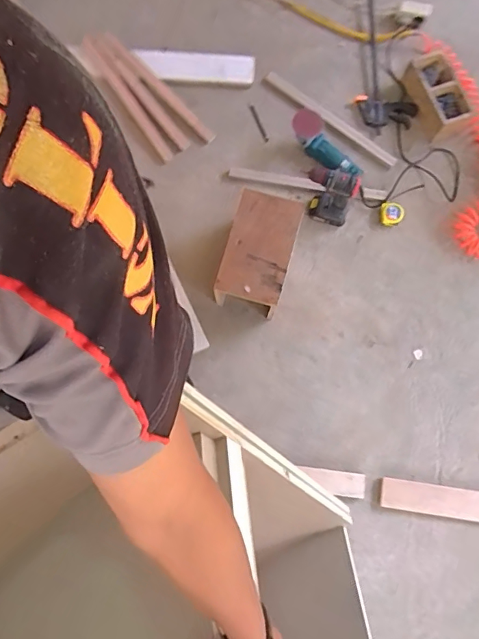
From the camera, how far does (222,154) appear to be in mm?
1711

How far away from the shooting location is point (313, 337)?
153.4cm

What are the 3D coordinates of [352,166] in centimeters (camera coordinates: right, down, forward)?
(38.3, -51.7, 158.6)

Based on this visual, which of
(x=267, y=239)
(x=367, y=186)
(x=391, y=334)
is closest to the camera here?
(x=267, y=239)

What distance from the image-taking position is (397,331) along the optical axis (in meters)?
1.498

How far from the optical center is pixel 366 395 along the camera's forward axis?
4.862 feet

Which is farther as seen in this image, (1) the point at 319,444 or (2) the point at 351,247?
(2) the point at 351,247

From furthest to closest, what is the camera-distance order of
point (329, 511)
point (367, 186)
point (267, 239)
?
point (367, 186), point (267, 239), point (329, 511)

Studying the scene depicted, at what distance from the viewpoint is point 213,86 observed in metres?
1.785

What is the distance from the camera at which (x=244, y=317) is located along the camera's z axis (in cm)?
152.1

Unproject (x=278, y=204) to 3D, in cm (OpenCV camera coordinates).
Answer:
(11.3, -33.6, 136.6)

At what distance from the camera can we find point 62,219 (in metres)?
0.145

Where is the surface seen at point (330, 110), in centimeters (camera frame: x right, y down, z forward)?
(34.0, -78.4, 176.0)

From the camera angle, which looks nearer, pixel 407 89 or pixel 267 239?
pixel 267 239

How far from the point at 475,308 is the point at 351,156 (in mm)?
675

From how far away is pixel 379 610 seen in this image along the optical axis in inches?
54.22

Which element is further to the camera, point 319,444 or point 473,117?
point 473,117

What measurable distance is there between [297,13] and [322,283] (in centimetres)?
113.2

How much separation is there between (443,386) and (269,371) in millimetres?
549

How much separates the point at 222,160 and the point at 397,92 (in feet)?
2.254

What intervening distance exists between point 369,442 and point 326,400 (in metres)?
0.185

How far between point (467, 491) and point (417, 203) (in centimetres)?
94.9

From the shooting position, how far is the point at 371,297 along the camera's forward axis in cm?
154.0
